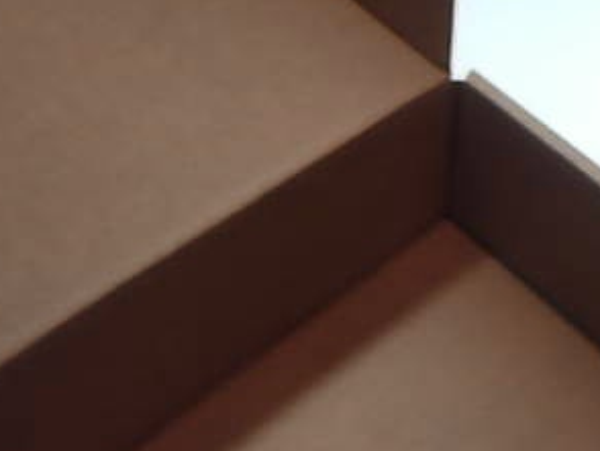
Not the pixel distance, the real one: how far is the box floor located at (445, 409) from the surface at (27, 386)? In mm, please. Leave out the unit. 104
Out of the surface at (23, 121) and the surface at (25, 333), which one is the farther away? surface at (23, 121)
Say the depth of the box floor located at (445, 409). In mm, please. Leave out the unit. 245
